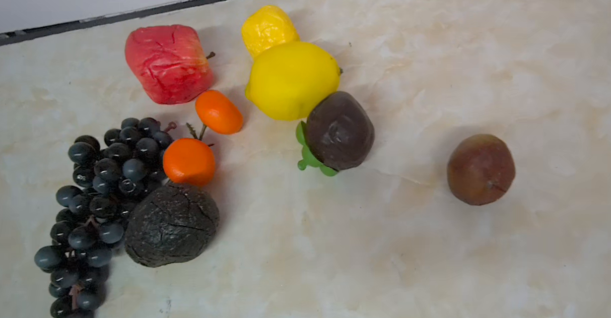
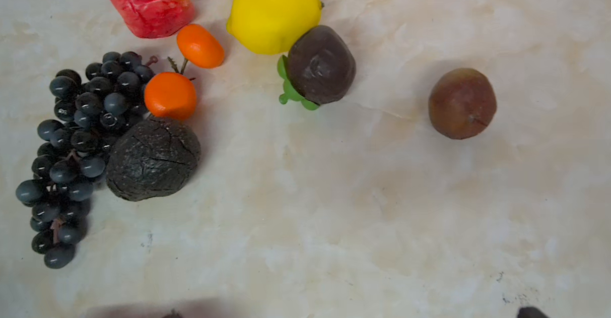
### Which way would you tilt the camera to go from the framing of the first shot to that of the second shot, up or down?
Down

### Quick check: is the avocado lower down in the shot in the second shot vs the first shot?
No

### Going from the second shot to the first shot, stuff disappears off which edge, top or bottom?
Bottom

